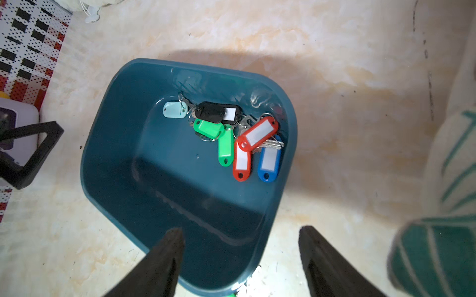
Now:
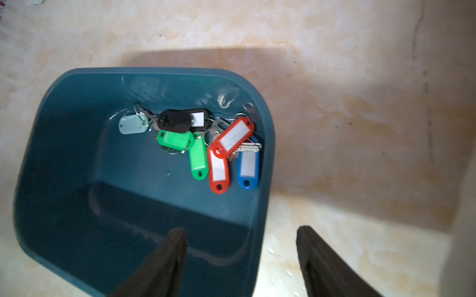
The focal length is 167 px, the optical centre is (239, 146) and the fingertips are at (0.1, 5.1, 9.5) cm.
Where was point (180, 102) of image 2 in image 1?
[217, 97]
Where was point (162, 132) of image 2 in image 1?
[198, 120]
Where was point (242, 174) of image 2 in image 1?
[263, 167]
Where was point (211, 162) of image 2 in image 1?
[236, 152]
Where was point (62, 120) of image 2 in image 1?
[121, 99]
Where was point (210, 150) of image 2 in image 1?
[237, 142]
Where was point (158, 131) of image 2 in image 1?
[195, 119]
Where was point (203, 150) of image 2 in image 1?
[230, 141]
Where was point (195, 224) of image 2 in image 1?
[215, 204]
